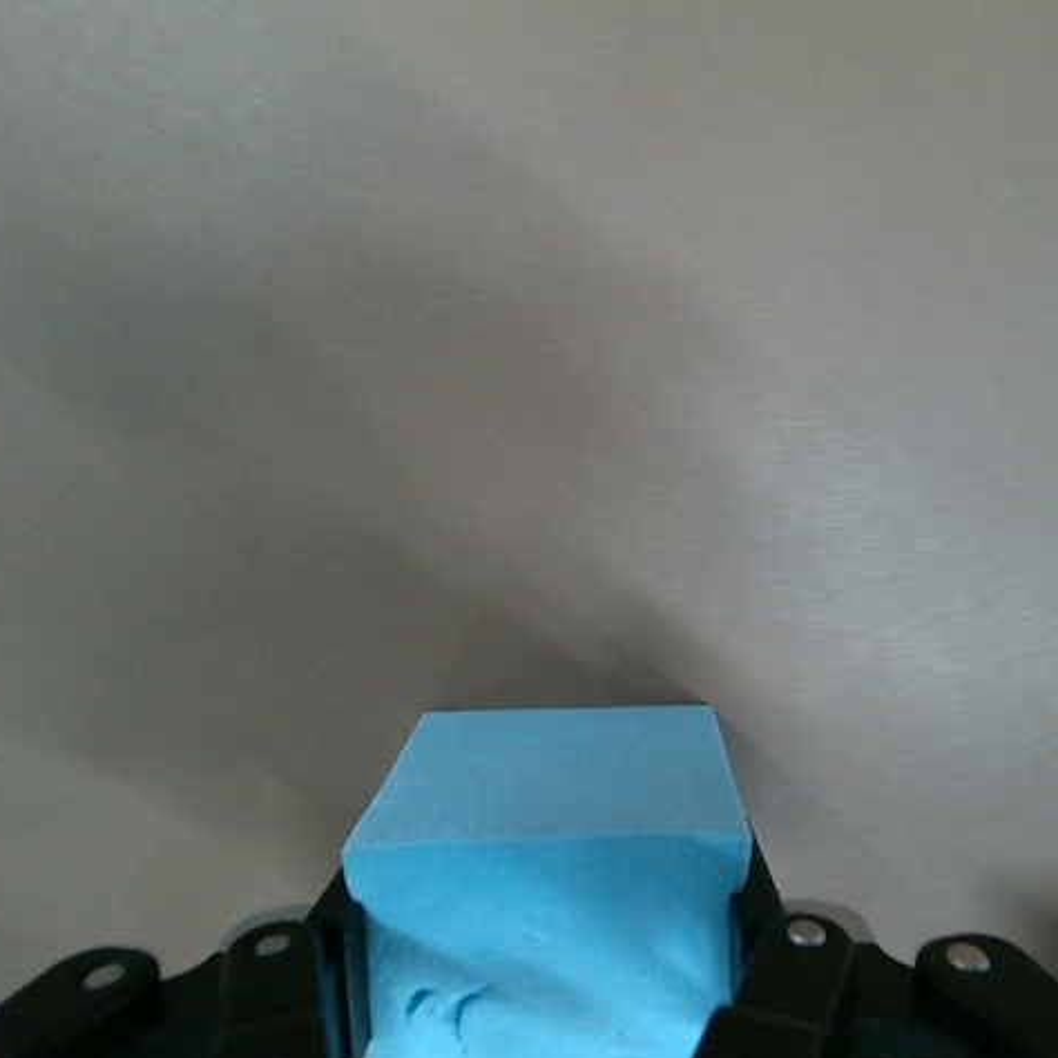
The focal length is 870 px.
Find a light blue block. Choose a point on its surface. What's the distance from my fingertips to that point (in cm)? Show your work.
Where the fingertips would meet: pixel (560, 853), depth ≈ 16.4 cm
Light blue block: pixel (545, 860), depth ≈ 12.0 cm
Forward = object depth - fingertip depth = 12.0 - 16.4 = -4.4 cm
Right of the fingertips ≈ 0.1 cm
Down from the fingertips ≈ -1.5 cm
Straight-line distance = sqrt(forward^2 + right^2 + down^2) = sqrt((-4.4)^2 + 0.1^2 + (-1.5)^2) = 4.6 cm
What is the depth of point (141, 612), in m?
0.172
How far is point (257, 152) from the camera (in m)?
0.159
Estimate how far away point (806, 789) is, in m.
0.179
